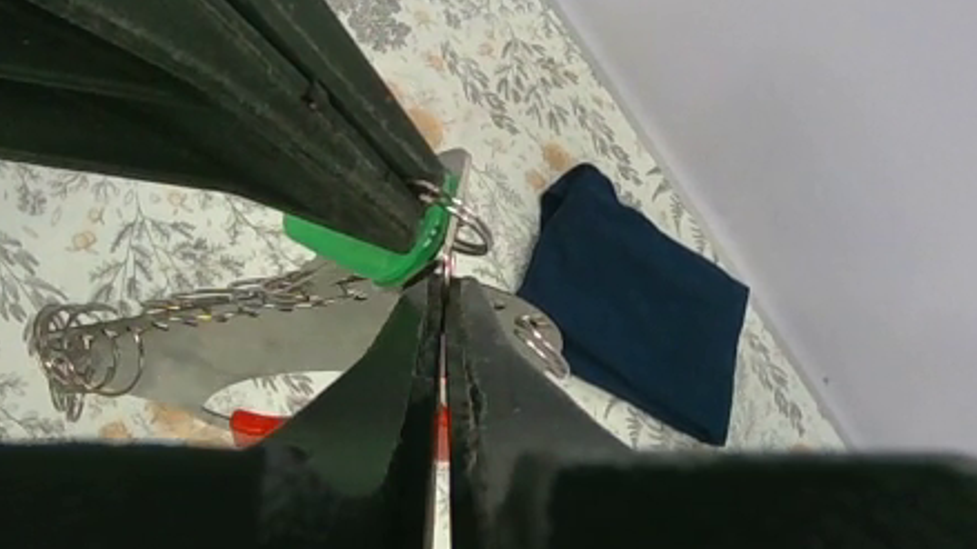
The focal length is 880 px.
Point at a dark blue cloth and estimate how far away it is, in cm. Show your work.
Pixel: (648, 314)
Edge pixels: (538, 233), (734, 388)
Size in pixels = √((734 − 538)² + (388 − 233)²) = 250 px
Real size ≈ 22.3 cm
Distance from the camera = focal length × real size / size in pixels = 880 × 22.3 / 250 = 78.5 cm
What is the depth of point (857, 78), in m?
0.72
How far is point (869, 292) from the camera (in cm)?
78.8
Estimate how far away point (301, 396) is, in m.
0.58
